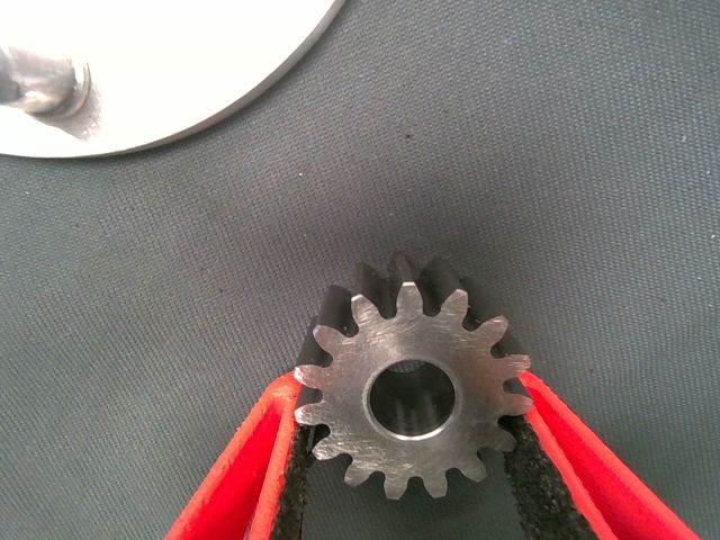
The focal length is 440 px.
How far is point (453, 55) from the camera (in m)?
0.08
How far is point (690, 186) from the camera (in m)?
0.09
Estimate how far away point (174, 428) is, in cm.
10.3
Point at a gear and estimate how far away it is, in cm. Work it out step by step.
Position in the image: (416, 398)
Edge pixels: (324, 305), (476, 451)
Size in the image = √((476 - 324)² + (451 - 305)²) = 211 px
Physical size ≈ 3.7 cm
Distance from the camera = focal length · physical size / size in the image = 440 · 3.7 / 211 = 7.7 cm
